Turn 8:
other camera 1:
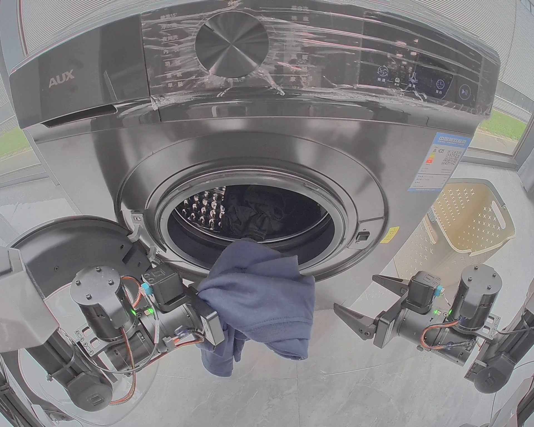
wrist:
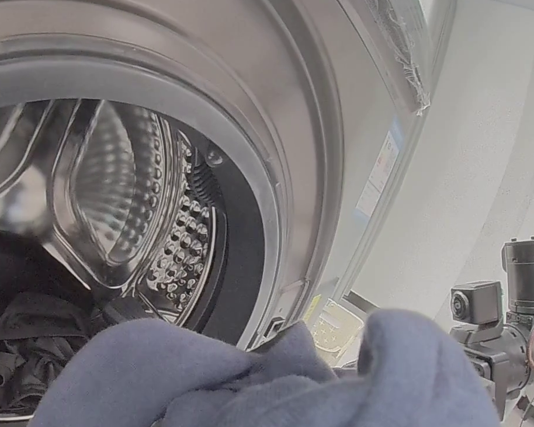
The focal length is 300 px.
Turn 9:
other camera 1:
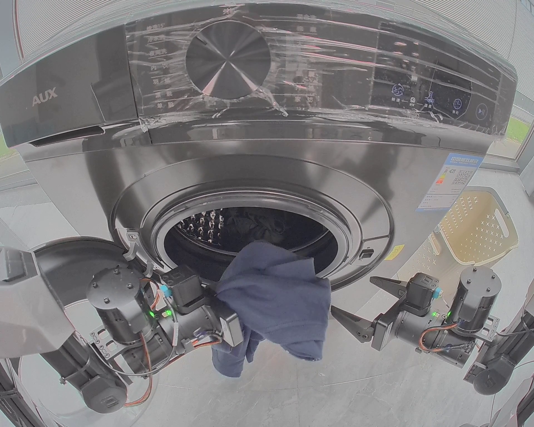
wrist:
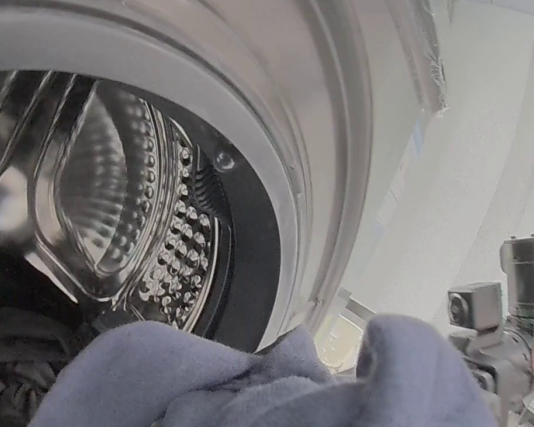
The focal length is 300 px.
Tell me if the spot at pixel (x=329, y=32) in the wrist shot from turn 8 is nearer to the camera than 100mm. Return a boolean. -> False
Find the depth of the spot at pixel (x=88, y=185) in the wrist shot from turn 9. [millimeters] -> 362
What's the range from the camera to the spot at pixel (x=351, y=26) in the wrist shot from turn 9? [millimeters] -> 139
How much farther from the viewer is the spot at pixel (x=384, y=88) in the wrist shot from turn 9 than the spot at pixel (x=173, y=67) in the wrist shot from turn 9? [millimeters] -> 106
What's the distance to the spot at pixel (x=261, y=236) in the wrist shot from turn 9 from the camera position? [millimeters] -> 176
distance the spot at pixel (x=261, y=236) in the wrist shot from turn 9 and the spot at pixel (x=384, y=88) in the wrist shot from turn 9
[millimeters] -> 122
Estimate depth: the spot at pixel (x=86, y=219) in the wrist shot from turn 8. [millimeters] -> 390
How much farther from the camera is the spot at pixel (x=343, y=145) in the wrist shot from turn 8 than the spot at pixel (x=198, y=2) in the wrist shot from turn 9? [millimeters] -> 159
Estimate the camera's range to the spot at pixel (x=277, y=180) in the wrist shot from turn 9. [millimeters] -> 141
